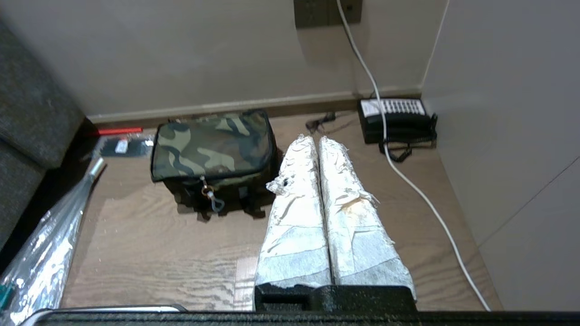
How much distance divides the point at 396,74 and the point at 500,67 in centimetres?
35.9

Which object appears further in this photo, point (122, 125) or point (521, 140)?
point (122, 125)

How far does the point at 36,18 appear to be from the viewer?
0.745 meters

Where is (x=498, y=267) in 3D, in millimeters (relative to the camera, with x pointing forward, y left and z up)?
(635, -452, -226)

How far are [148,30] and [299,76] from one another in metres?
0.437

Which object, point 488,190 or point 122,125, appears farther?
point 122,125

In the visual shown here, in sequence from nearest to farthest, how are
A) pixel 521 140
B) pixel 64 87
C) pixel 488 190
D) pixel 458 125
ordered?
1. pixel 521 140
2. pixel 488 190
3. pixel 458 125
4. pixel 64 87

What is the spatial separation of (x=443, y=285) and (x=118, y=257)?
2.677 feet

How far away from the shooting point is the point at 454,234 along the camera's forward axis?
0.727 metres

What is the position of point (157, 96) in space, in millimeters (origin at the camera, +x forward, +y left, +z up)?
(956, 440, 223)

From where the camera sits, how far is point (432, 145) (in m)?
0.886

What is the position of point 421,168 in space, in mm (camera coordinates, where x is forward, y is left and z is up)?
(849, -377, -11)

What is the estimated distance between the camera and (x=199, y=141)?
76.4 cm

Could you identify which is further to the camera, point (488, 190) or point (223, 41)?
point (223, 41)

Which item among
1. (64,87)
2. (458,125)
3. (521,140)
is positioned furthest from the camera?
(64,87)

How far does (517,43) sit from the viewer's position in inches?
20.93

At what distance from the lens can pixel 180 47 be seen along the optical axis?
819mm

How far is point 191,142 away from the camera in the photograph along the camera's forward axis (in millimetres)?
763

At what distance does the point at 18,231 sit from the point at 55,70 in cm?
47.2

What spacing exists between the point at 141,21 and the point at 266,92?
39.1cm

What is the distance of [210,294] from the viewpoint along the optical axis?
2.289 feet

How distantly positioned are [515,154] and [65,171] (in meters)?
1.254

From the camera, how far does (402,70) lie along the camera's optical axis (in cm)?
90.7
